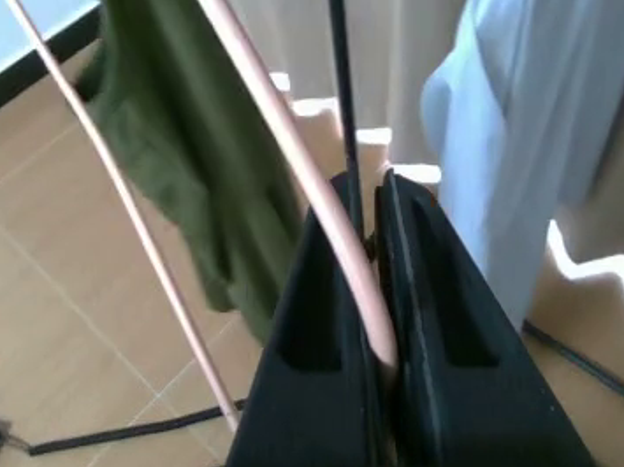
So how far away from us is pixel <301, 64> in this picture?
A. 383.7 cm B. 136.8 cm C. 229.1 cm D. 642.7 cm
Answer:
B
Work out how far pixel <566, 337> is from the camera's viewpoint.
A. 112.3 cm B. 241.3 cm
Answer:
A
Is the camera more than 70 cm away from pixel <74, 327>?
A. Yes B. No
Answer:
A
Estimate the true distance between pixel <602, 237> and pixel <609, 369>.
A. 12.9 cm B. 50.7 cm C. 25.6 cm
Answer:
C
